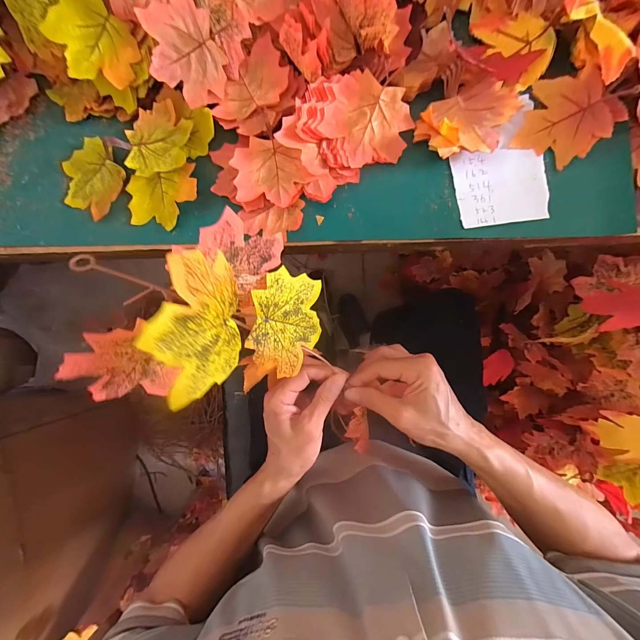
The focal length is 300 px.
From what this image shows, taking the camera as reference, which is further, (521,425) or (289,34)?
(521,425)

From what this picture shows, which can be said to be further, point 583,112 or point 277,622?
point 583,112

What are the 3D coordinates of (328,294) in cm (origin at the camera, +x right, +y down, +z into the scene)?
(3.0, -8.8, 104.3)

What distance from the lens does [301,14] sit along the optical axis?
298 mm

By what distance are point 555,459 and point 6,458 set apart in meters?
1.11

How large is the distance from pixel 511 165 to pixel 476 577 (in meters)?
0.38

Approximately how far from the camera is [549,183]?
0.32 meters

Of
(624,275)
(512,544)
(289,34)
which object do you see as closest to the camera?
(512,544)

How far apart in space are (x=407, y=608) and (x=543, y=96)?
462 millimetres

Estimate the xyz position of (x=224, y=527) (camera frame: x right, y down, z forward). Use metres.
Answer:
(-0.095, 0.208, 0.299)

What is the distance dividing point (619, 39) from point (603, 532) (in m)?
0.44

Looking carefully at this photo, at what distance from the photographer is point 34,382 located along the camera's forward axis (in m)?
0.95

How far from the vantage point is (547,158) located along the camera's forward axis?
0.32 m

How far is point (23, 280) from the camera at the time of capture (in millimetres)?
964

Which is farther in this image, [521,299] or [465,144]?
[521,299]

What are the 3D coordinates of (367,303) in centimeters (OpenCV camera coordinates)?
(15.6, -5.4, 97.2)

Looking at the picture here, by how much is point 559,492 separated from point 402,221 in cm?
30.8

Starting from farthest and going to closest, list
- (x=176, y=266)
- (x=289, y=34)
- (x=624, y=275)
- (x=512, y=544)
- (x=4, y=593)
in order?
(x=4, y=593) > (x=624, y=275) > (x=289, y=34) > (x=512, y=544) > (x=176, y=266)

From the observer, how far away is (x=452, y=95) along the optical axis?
1.037 feet

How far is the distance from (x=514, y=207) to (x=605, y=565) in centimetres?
34.0

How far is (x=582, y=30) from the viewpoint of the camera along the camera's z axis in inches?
11.55

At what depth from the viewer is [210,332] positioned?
19.5 centimetres

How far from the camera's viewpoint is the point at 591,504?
28.8 centimetres
